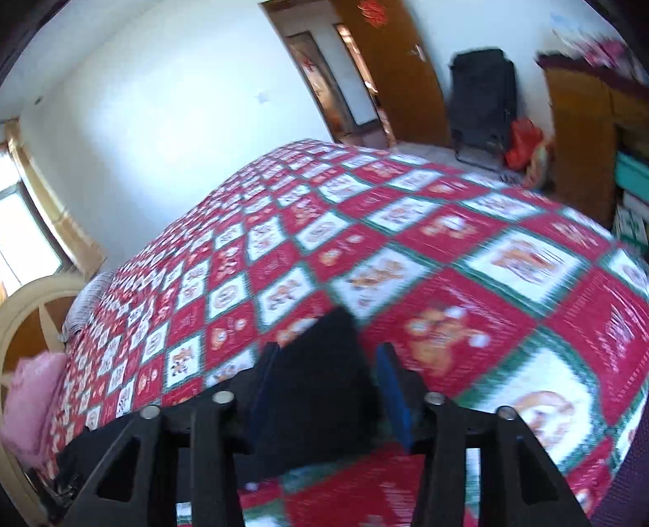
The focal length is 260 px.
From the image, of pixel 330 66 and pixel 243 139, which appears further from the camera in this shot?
pixel 330 66

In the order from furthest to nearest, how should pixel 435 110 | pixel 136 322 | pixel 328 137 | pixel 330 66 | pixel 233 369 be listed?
1. pixel 330 66
2. pixel 328 137
3. pixel 435 110
4. pixel 136 322
5. pixel 233 369

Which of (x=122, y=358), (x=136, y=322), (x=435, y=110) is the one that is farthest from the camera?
(x=435, y=110)

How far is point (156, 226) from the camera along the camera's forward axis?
2.107 m

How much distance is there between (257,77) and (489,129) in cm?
195.0

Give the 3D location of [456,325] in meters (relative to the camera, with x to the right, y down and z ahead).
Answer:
(0.086, 0.039, 0.147)

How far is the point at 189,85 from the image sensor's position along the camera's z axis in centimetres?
163.3

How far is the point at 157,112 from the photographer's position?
5.367ft

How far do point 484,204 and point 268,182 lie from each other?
72.4cm

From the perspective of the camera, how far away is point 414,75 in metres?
1.718

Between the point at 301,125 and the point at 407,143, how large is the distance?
128.3 cm

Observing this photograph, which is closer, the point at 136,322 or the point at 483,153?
the point at 136,322

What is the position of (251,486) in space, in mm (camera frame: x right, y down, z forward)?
(-55, 161, 127)

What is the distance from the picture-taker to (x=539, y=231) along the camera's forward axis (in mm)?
177

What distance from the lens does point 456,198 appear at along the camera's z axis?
11.80 inches

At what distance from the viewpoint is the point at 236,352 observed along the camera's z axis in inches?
11.14

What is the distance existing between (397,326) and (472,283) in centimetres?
6.6

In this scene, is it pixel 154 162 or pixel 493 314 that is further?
pixel 154 162

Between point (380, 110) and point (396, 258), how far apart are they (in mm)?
4512

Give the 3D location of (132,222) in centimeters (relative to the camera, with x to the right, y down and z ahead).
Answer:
(-189.1, -44.0, 198.2)

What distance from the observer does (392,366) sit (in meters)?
0.094

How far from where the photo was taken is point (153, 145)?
177.0 centimetres

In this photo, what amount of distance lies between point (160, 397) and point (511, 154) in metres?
1.952
